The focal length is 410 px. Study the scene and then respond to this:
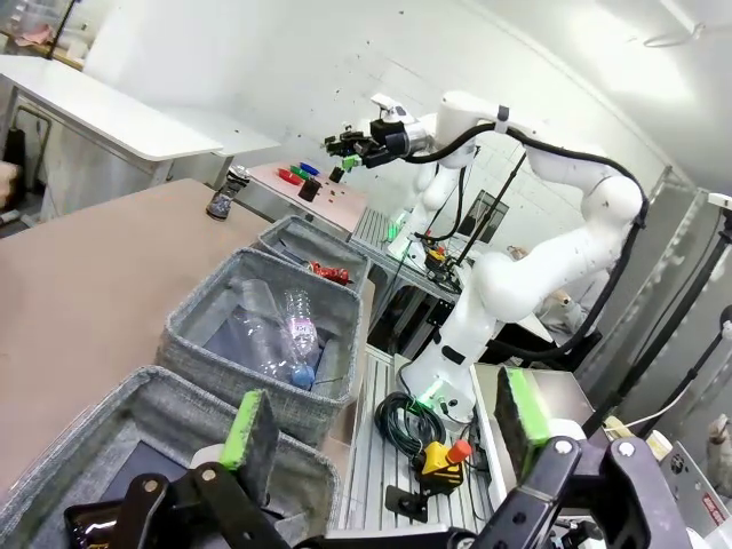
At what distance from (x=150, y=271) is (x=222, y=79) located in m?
2.603

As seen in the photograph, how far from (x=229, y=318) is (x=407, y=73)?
3.083m

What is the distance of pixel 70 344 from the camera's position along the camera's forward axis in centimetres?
39.3

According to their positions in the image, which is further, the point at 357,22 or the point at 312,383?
the point at 357,22

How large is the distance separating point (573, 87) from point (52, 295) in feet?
12.497

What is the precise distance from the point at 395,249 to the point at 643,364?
1.752 m

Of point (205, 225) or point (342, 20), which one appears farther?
point (342, 20)

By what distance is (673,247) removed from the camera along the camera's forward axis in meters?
2.869

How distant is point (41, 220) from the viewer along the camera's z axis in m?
1.821

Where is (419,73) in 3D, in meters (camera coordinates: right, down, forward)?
(0.433, -1.694, 3.087)

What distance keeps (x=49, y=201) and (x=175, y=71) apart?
1.053 metres

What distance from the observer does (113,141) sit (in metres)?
1.028

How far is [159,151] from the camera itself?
1.142 metres

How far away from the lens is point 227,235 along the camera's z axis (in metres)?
0.877

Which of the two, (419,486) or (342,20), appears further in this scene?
(342,20)

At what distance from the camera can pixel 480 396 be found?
1053mm

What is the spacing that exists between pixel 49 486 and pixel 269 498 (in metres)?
0.219

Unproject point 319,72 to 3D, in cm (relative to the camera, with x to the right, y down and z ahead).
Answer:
(-38.3, -171.4, 310.9)

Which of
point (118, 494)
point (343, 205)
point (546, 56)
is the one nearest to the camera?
point (118, 494)

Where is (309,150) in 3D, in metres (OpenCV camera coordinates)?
(-0.477, -1.095, 3.345)

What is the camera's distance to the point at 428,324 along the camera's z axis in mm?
2370

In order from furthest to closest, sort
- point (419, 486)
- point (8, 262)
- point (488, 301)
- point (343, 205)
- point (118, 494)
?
point (343, 205), point (488, 301), point (419, 486), point (8, 262), point (118, 494)

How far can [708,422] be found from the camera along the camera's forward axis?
1.862 meters
